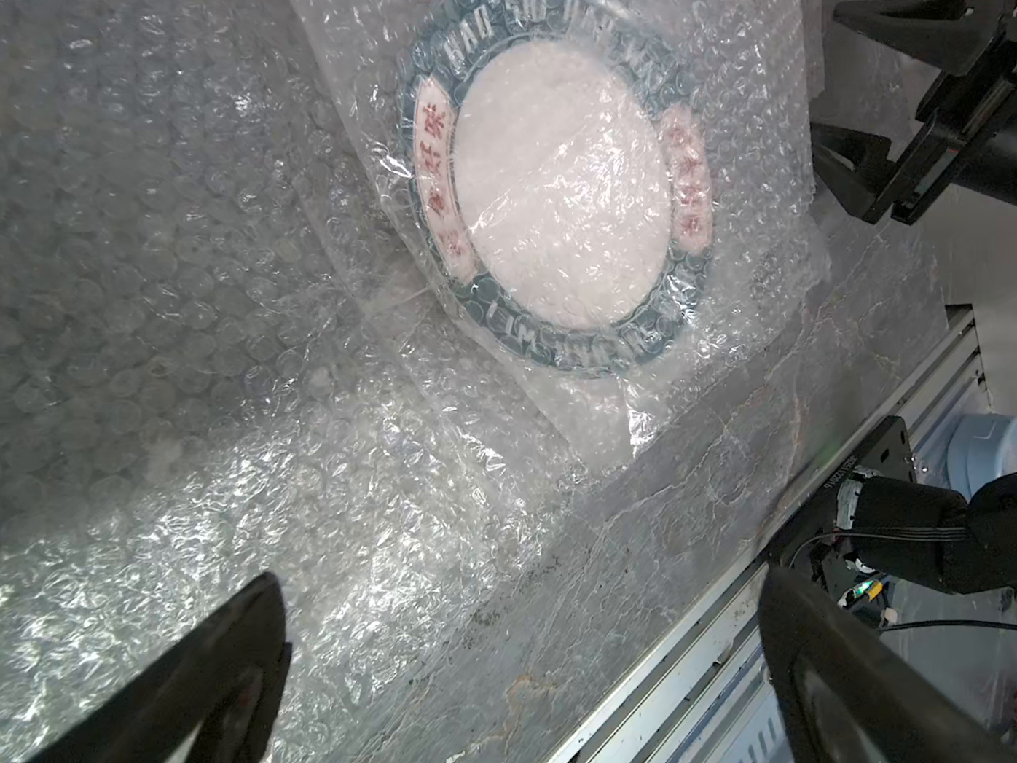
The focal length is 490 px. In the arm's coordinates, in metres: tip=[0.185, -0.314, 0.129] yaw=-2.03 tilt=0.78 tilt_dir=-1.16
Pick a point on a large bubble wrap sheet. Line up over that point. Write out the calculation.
Large bubble wrap sheet: pixel (162, 385)
Where the gripper would land: (373, 504)
Gap right in the picture ≈ -0.068 m
Gap up in the picture ≈ 0.043 m
Picture right, in the arm's axes = (cos(yaw), sin(yaw)) = (cos(-2.03), sin(-2.03)) = (-0.443, -0.896)
Picture up, in the arm's axes = (-sin(yaw), cos(yaw)) = (0.896, -0.443)
Move = gap right · picture right + gap up · picture up = -0.068 · (-0.443, -0.896) + 0.043 · (0.896, -0.443) = (0.069, 0.042) m
Target = tip + move = (0.185, -0.314) + (0.069, 0.042) = (0.254, -0.272) m
Length of the move = √(0.069² + 0.042²) = 0.081 m
Lined up before moving (within 0.02 m)? 0.081 ≥ 0.02, so no
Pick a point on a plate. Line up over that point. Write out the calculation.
Plate: pixel (517, 2)
Where the gripper would land: (373, 504)
Gap right in the picture ≈ 0.060 m
Gap up in the picture ≈ 0.213 m
Picture right, in the arm's axes = (cos(yaw), sin(yaw)) = (cos(-2.03), sin(-2.03)) = (-0.443, -0.896)
Picture up, in the arm's axes = (-sin(yaw), cos(yaw)) = (0.896, -0.443)
Move = gap right · picture right + gap up · picture up = 0.060 · (-0.443, -0.896) + 0.213 · (0.896, -0.443) = (0.164, -0.148) m
Target = tip + move = (0.185, -0.314) + (0.164, -0.148) = (0.349, -0.462) m
Length of the move = √(0.164² + (-0.148)²) = 0.221 m
Lined up before moving (within 0.02 m)? 0.221 ≥ 0.02, so no
